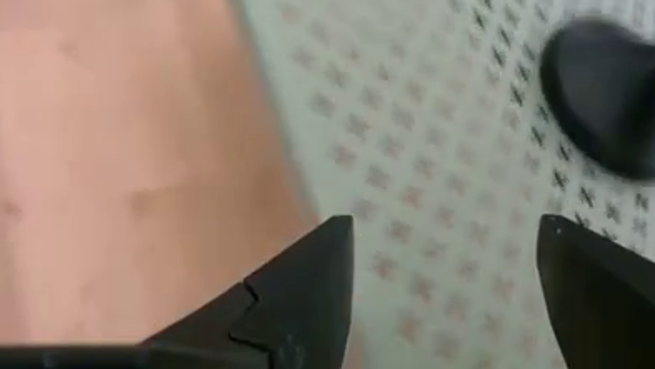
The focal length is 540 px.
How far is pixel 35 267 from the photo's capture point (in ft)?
0.779

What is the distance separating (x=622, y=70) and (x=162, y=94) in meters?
0.213

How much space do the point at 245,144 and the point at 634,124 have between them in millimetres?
184

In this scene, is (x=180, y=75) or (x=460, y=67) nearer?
(x=460, y=67)

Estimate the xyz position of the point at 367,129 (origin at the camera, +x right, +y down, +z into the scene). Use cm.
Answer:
(1.1, -1.5, 14.6)

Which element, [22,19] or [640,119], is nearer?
[640,119]

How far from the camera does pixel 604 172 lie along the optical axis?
169 mm

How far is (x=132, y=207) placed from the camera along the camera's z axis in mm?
257

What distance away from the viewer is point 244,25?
5.95 inches

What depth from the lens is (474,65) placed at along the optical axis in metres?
0.167

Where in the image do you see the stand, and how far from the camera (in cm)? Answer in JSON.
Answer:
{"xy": [619, 107], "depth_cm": 16.8}

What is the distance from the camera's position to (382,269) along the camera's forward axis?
0.133 m

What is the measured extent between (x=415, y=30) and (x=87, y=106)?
0.569 ft

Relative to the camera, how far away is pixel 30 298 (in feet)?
0.766

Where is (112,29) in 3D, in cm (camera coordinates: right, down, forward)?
(-10.9, -7.9, 28.4)

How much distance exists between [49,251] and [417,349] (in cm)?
17.7

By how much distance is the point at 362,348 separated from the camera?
12.6 cm

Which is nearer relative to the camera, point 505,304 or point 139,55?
point 505,304
